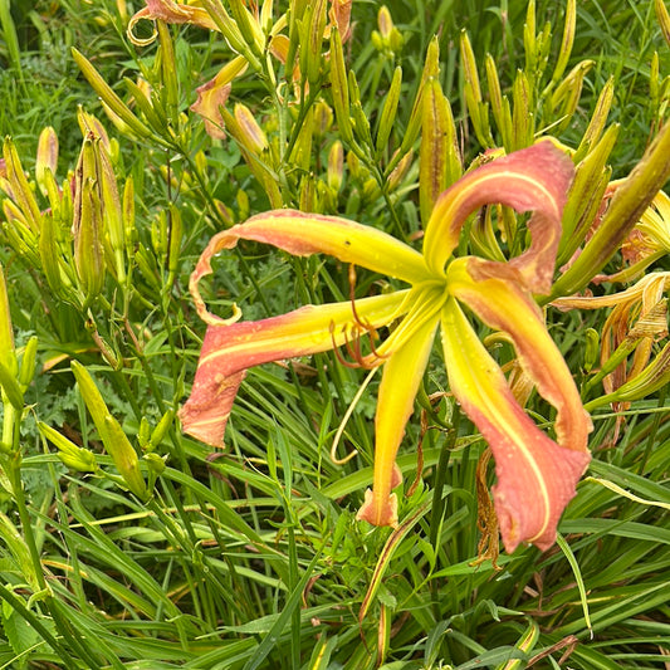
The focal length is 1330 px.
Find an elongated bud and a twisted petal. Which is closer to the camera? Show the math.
Elongated bud: pixel (111, 433), depth ≈ 59.4 cm
Twisted petal: pixel (510, 440), depth ≈ 51.1 cm
Depths: 51.1 < 59.4
Closer to the camera: twisted petal
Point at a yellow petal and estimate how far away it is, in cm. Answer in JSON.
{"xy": [268, 348], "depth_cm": 56.5}
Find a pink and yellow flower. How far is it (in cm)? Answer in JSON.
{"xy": [414, 337], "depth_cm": 57.1}
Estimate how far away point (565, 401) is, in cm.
51.2
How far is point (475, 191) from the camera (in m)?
0.527
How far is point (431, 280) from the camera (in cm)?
57.8
